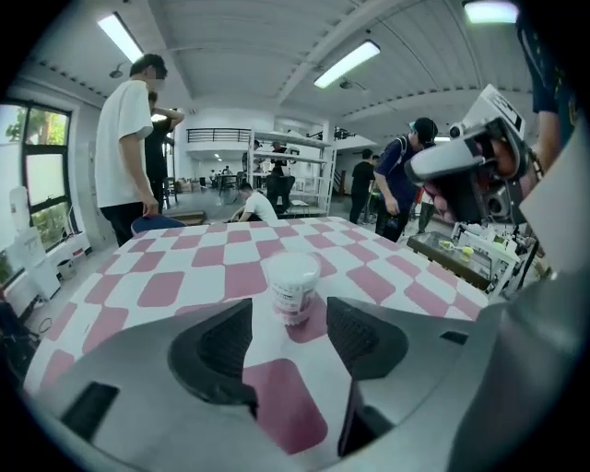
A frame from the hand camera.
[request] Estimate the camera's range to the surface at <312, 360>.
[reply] 4.3 inches.
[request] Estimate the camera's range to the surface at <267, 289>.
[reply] 8.0 inches.
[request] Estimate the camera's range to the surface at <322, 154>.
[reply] 139.0 inches.
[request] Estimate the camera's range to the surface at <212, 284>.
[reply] 7.7 inches.
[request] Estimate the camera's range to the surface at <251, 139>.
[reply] 89.6 inches.
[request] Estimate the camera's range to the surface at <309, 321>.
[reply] 6.1 inches.
